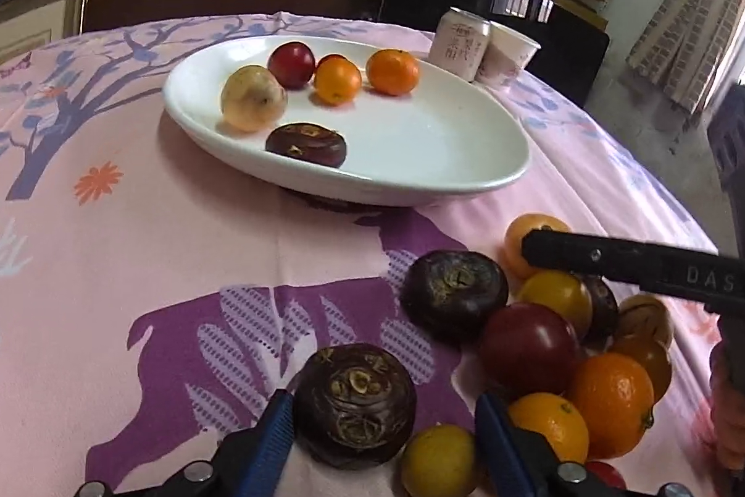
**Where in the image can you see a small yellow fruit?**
(440, 467)

